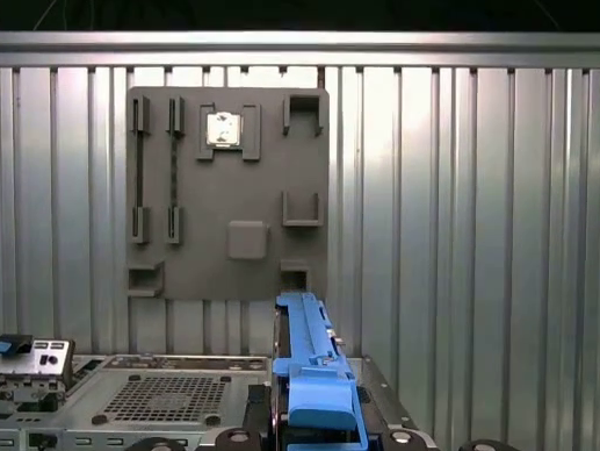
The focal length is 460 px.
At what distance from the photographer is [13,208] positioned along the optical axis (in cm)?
46.4

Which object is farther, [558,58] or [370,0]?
[370,0]

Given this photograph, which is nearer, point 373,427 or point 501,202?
point 373,427

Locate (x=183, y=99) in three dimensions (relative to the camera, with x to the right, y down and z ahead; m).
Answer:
(-0.116, -0.126, 0.455)

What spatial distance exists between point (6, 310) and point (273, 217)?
29.9 cm

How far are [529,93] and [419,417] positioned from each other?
1.177 feet

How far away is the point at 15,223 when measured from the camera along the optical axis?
46.5 centimetres

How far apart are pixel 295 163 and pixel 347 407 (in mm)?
370

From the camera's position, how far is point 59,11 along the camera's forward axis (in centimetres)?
125.6

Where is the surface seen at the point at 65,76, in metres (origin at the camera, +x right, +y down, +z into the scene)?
(-0.243, -0.155, 0.463)

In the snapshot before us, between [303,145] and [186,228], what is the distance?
0.478ft

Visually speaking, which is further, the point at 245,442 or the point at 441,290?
the point at 441,290

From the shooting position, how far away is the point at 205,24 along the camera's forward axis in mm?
1270

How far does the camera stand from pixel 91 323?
1.549 feet

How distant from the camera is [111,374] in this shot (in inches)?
16.02

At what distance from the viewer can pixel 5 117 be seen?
1.513 ft

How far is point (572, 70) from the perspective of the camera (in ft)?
1.598
